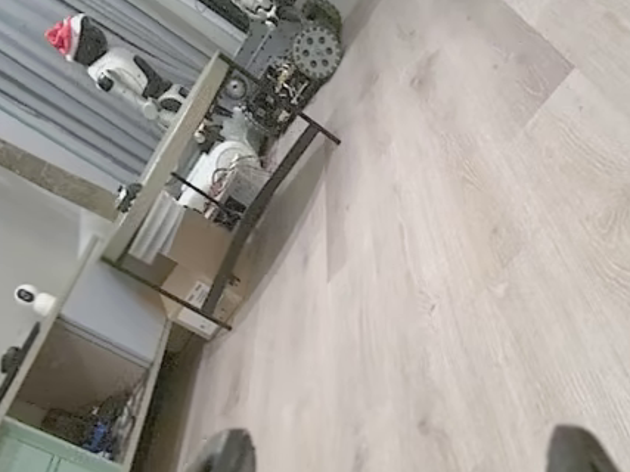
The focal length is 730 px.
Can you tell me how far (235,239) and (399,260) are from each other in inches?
47.37

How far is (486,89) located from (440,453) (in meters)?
0.908

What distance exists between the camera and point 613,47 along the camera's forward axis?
122.0cm

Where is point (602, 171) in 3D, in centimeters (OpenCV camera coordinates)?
(41.5, -9.2, 104.6)

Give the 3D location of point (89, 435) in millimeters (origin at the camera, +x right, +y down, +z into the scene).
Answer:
(-700, 630, 2328)

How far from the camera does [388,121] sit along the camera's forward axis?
2193mm

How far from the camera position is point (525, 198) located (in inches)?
47.23

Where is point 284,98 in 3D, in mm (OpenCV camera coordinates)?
(-134, -637, 3634)

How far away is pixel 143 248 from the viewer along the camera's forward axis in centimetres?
264.1

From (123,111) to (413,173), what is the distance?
2.594m

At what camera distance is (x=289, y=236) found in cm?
247.4

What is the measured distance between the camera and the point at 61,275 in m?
3.133

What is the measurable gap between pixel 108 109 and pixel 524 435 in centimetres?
350.1

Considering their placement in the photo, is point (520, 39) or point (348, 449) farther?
point (520, 39)

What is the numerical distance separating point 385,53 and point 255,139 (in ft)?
4.033

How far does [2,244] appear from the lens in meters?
3.097

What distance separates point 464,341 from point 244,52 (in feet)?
8.875

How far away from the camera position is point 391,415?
1.200 m

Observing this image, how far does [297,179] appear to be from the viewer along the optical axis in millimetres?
2872
